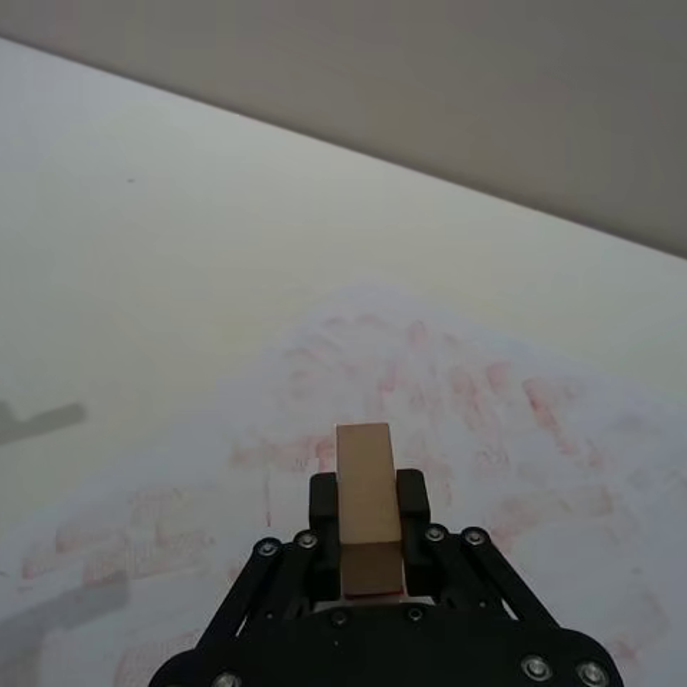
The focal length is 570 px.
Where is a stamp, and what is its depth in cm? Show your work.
Pixel: (367, 504)
Opposite edges: (338, 512), (399, 510)
Size in pixels = √((399 - 338)² + (512 - 510)²) = 61 px
Actual size ≈ 1.7 cm
Depth = focal length × actual size / size in pixels = 570 × 1.7 / 61 = 15.9 cm
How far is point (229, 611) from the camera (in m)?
0.123
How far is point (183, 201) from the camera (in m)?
0.367
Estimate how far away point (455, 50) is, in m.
0.359
